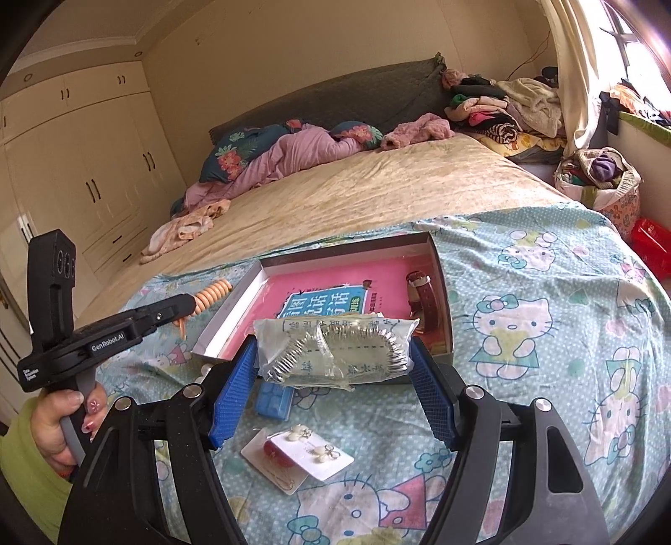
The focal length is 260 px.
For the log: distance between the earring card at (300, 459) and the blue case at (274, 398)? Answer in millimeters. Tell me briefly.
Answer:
Looks like 69 millimetres.
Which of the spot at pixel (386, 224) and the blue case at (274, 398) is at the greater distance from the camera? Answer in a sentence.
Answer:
My answer is the spot at pixel (386, 224).
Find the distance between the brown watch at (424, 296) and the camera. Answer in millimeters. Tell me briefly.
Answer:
Around 217 millimetres.
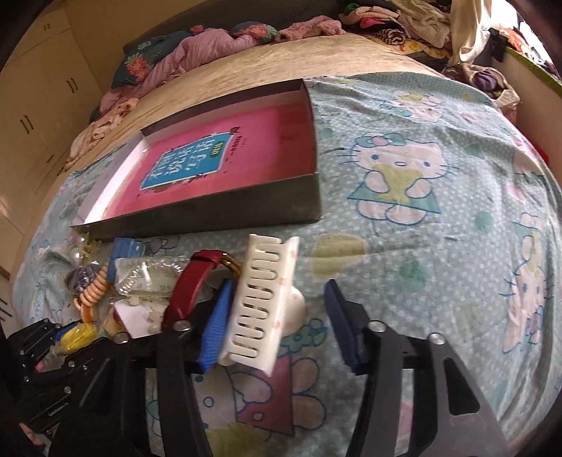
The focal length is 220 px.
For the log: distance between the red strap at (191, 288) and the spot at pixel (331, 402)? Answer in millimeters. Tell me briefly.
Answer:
Looks like 92 millimetres.
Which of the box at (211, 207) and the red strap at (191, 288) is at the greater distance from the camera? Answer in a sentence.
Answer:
My answer is the box.
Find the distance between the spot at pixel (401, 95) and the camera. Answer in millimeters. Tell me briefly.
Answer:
Around 246 millimetres.
